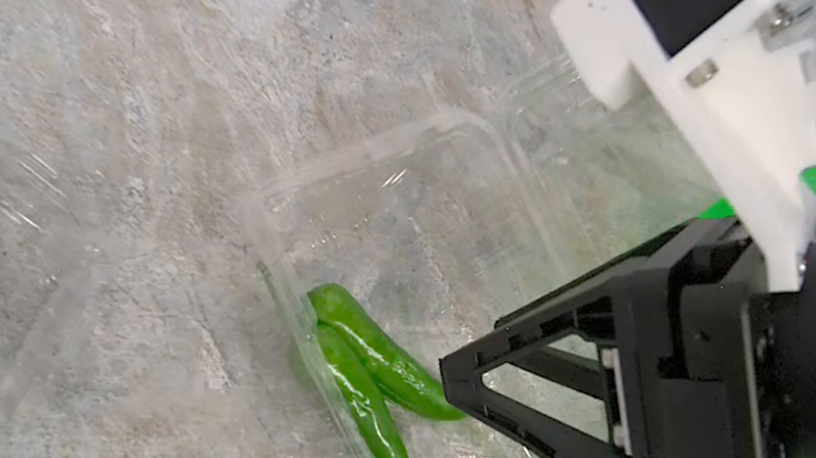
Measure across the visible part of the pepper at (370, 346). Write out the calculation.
Actual size ≈ 7.3 cm
Opposite edges: (312, 290), (446, 420)
Size in the image = sqrt((446 - 312)^2 + (420 - 290)^2) = 187 px
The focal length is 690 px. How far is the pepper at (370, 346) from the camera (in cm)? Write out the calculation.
Distance = focal length * actual size / size in the image = 690 * 7.3 / 187 = 26.9 cm
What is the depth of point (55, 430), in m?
0.21
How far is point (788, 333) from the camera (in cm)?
16.9
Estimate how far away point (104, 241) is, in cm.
23.6
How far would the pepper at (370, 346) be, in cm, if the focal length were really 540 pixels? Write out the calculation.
Distance = focal length * actual size / size in the image = 540 * 7.3 / 187 = 21.1 cm
